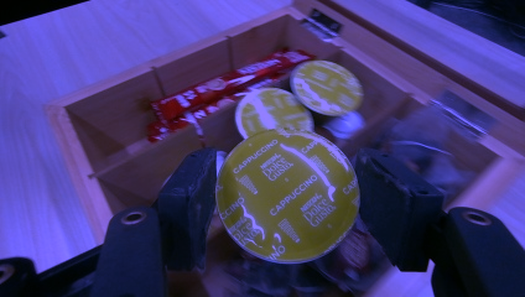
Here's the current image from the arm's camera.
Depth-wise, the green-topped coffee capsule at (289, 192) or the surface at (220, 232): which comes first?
The green-topped coffee capsule at (289, 192).
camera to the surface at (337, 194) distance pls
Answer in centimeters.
8.7 cm.
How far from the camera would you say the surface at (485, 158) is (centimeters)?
17.3 cm.
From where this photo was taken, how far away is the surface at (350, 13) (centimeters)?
22.8 cm.
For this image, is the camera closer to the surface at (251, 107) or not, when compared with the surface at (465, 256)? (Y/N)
N.
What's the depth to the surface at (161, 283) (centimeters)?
4.7 cm.
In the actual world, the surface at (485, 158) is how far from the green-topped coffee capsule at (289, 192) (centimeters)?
16.1 cm.
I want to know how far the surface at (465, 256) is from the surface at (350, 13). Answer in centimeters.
22.4 cm.
